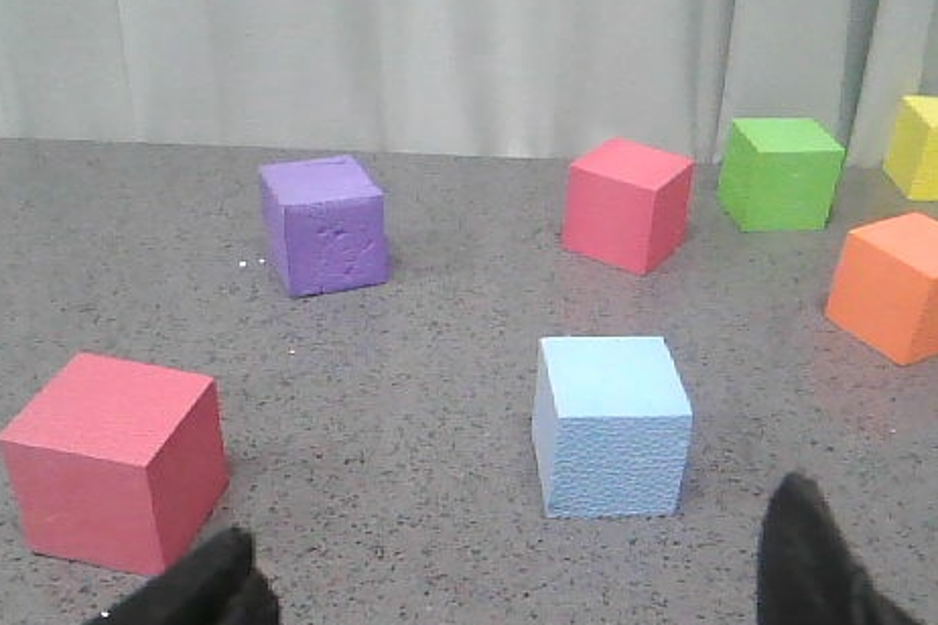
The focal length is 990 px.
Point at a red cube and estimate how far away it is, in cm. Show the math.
Pixel: (116, 459)
Opposite edges: (92, 562), (132, 361)
Apparent size = √((132 - 92)² + (562 - 361)²) = 205 px
Actual size ≈ 8.2 cm
Distance = focal length × actual size / apparent size = 990 × 8.2 / 205 = 39.6 cm
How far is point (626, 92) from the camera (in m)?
0.746
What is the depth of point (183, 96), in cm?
72.4
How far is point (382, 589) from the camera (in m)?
0.404
